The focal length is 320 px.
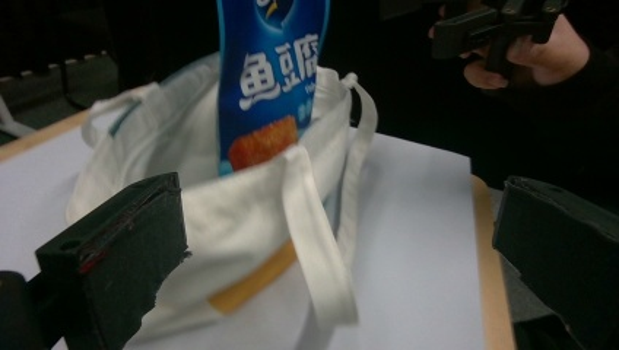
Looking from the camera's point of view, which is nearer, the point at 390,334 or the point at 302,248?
the point at 302,248

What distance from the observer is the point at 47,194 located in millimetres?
310

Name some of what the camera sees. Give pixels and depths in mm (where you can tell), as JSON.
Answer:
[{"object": "pouch", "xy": [270, 80], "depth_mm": 248}, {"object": "bag", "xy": [234, 212], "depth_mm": 181}, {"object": "orange strip", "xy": [251, 280]}]

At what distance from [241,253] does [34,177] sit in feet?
0.95

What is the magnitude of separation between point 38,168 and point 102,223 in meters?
0.37

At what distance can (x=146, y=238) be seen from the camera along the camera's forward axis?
0.07m

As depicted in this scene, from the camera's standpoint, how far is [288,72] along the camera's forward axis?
10.43 inches

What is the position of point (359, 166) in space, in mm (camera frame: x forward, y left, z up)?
(386, -63, 9)

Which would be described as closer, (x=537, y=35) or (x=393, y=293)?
(x=537, y=35)

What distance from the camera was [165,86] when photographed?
0.825ft

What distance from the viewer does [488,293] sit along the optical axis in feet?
0.91

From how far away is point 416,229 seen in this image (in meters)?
0.33

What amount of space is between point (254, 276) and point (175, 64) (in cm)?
142.0

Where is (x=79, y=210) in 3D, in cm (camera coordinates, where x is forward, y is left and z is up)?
(15.3, 11.2, -1.8)

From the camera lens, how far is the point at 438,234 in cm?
32.8

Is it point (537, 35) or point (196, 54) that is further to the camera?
point (196, 54)

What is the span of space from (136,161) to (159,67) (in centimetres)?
133.1

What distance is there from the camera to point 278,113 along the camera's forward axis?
0.26 m
